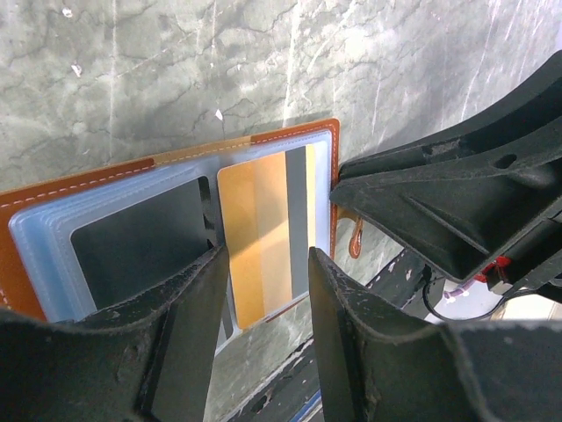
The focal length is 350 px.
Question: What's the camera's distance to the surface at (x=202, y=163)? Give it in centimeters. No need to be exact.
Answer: The distance between the lens and the surface at (x=202, y=163) is 13cm.

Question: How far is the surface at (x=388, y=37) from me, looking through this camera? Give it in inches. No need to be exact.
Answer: The range from the camera to the surface at (x=388, y=37) is 8in.

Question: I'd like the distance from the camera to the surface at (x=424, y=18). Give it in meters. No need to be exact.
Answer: The camera sees the surface at (x=424, y=18) at a depth of 0.22m.

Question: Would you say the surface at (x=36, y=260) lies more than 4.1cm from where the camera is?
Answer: Yes.

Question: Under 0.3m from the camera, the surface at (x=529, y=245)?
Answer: Yes.

